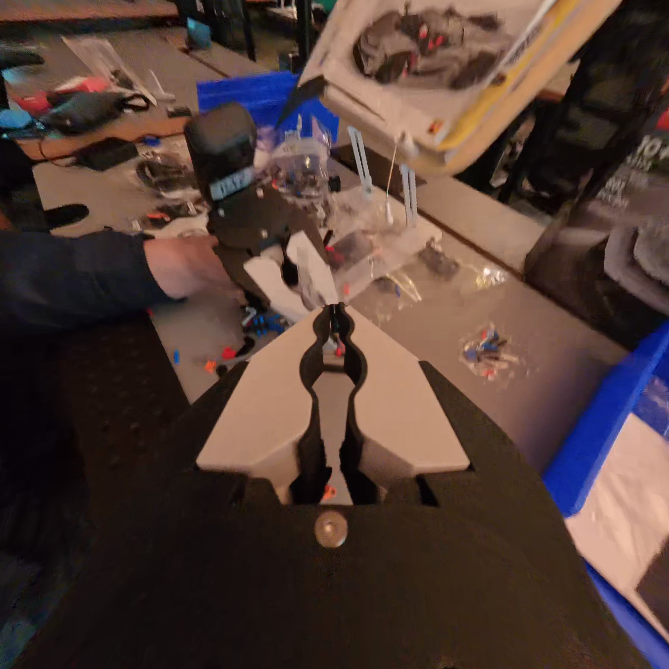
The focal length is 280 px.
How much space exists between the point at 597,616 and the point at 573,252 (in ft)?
1.544

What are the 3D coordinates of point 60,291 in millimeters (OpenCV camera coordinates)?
(-291, -45, 299)

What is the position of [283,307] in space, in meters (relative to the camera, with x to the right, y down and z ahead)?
(-0.044, -0.023, 0.242)

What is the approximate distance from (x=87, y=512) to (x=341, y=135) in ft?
3.054

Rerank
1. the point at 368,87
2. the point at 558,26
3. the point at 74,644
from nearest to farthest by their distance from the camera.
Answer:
the point at 74,644
the point at 558,26
the point at 368,87

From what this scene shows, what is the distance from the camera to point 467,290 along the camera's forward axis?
17.05 inches

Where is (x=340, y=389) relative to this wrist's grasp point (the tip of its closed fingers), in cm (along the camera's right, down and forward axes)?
(0.7, 8.0, 18.0)

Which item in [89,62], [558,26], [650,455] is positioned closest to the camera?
[558,26]

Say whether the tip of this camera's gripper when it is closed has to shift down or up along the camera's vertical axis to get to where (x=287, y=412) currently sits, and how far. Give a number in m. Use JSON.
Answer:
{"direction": "down", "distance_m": 0.036}

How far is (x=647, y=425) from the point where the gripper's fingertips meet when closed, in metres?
0.379

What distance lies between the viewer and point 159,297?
1.119 feet

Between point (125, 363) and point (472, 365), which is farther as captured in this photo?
point (472, 365)

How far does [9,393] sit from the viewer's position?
38.6 cm

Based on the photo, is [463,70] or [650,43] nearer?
[463,70]

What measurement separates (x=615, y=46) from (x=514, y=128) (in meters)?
1.056

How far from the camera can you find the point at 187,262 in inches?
12.19

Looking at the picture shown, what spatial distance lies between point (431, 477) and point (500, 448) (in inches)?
0.78

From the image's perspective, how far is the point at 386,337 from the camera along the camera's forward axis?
4.21 inches

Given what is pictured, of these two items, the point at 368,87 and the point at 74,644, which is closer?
the point at 74,644

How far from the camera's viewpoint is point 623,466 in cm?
27.6

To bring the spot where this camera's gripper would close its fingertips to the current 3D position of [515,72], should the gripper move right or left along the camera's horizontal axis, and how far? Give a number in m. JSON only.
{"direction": "right", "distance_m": 0.173}

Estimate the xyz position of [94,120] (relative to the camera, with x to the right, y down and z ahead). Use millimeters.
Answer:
(-563, -503, 658)

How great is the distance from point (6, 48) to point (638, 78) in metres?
2.142

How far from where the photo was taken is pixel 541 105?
1357mm

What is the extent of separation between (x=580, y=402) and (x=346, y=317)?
0.367 meters

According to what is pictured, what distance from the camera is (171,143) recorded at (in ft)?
2.265

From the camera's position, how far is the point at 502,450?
67 mm
